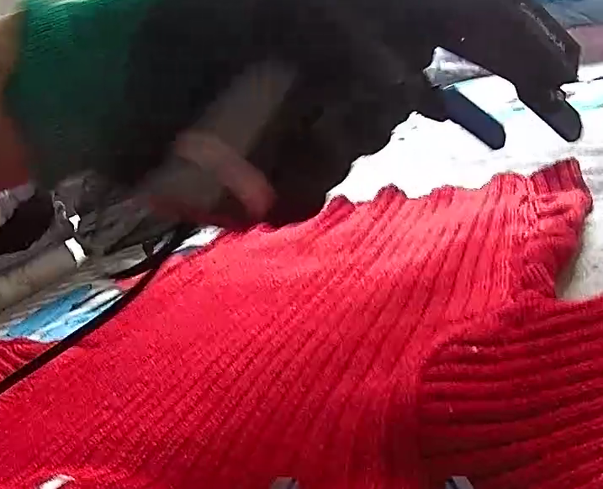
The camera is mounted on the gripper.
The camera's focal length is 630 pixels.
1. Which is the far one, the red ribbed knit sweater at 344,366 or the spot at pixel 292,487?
red ribbed knit sweater at 344,366
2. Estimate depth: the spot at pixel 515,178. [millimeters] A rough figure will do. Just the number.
401
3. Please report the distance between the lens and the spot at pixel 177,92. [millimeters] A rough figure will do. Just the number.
204
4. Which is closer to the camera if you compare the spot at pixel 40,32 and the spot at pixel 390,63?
spot at pixel 40,32
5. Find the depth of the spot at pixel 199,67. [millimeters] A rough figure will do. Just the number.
204
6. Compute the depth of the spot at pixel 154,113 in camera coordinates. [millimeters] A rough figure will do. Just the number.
204
